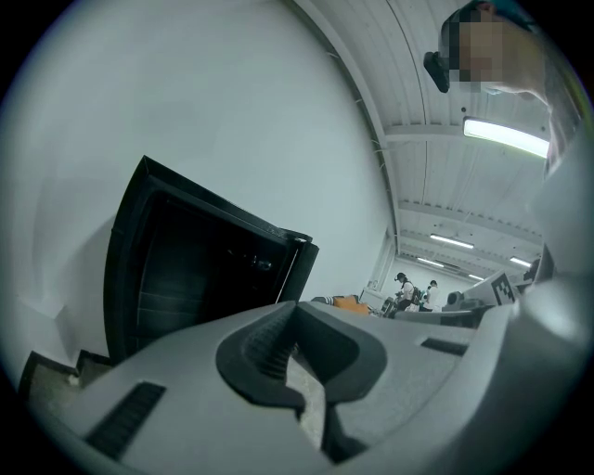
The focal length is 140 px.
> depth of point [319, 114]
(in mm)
approximately 841 mm
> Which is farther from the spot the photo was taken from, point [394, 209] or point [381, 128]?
point [394, 209]
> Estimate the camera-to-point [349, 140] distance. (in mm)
approximately 1160 mm
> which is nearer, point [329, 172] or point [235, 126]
point [235, 126]
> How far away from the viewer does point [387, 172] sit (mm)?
approximately 1874 mm
